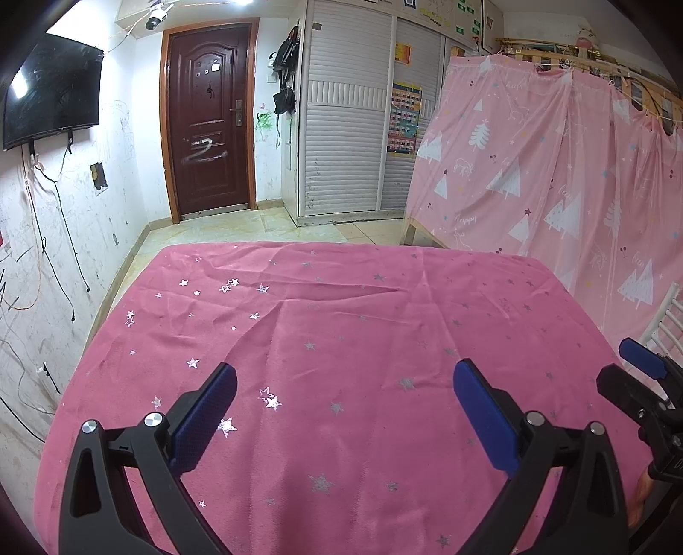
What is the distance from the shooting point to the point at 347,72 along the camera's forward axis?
149.9 cm

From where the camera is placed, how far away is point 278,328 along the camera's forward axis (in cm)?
20.4

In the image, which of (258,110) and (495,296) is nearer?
(495,296)

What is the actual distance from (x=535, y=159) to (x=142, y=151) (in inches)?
118.75

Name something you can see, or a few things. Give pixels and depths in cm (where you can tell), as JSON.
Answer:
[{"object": "pink tablecloth", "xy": [341, 299], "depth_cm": 24.0}, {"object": "dark brown door", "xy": [209, 119], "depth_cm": 183.4}, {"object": "pink curtain", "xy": [533, 170], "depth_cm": 94.9}, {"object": "wall-mounted television", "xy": [51, 89]}]

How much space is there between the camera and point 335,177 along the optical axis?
203.7 centimetres

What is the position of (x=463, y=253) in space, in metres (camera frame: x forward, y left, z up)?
(0.336, -0.168, 0.052)

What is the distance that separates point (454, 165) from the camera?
136.4 cm

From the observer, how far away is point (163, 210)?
2.112 meters

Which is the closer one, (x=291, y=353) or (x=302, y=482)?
(x=302, y=482)

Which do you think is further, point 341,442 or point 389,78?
point 389,78

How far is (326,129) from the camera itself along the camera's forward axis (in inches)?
69.04

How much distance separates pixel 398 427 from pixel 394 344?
0.233 ft

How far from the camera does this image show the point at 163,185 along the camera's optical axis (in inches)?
77.74

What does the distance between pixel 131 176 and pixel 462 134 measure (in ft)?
8.716

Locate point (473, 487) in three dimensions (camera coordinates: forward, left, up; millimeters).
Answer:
(106, -75, -114)

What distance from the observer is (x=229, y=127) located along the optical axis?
1953 mm

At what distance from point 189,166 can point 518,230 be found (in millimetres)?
2698
